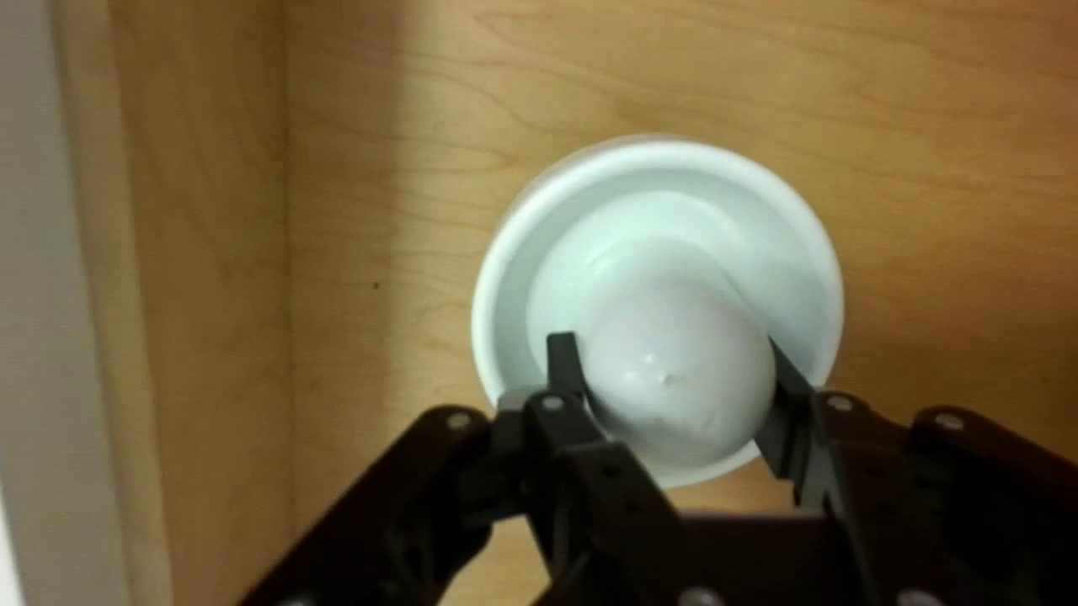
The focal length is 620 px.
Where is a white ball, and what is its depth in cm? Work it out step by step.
Pixel: (675, 350)
Endpoints: (659, 284), (703, 463)
Size in pixels = sqrt((703 - 659)^2 + (463 - 284)^2) = 184 px
Real size ≈ 4.3 cm
Depth = focal length * real size / size in pixels = 620 * 4.3 / 184 = 14.5 cm
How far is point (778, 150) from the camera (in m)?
0.225
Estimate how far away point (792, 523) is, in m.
0.094
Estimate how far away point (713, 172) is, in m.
0.153
